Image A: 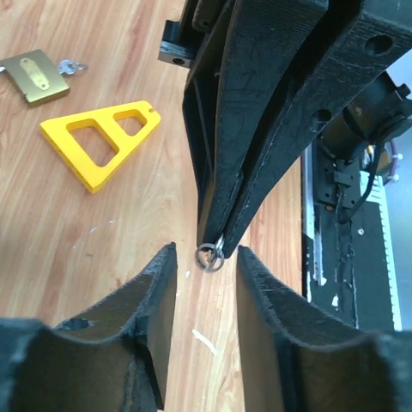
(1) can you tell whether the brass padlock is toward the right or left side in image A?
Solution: left
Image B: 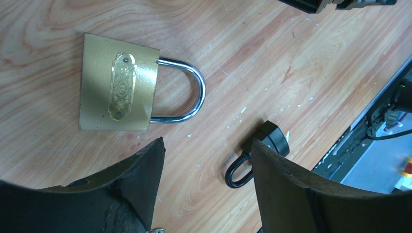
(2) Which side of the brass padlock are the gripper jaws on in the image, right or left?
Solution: right
